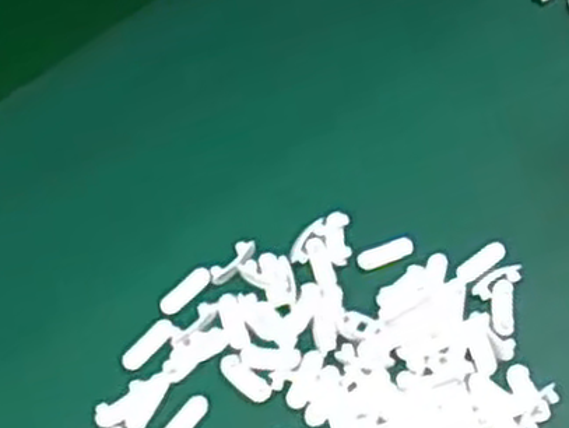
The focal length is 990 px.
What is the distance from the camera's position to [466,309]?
47.7 cm

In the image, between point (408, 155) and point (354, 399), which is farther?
point (408, 155)

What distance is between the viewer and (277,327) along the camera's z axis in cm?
48.1

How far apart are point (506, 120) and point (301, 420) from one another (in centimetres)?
19.4

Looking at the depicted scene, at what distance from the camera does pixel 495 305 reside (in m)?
0.48

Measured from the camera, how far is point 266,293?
1.605 feet

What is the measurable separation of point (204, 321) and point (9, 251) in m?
0.11

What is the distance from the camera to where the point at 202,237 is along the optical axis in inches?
19.94

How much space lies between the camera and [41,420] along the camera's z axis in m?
0.47

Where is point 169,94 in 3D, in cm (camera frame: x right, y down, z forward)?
(-6.2, -6.5, 54.4)

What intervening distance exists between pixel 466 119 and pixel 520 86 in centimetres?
3.8

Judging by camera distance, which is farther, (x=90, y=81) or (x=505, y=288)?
(x=90, y=81)

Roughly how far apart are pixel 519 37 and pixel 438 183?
10.5 centimetres

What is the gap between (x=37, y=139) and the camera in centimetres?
54.2

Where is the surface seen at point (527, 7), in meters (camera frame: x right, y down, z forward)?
(0.141, -0.119, 0.554)

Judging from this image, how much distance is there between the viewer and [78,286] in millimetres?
501

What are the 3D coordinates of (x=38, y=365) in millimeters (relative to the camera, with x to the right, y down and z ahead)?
(-114, 71, 486)

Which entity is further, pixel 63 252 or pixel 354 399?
pixel 63 252

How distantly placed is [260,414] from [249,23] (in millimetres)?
222

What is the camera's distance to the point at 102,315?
492mm

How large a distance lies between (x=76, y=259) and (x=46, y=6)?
0.28m
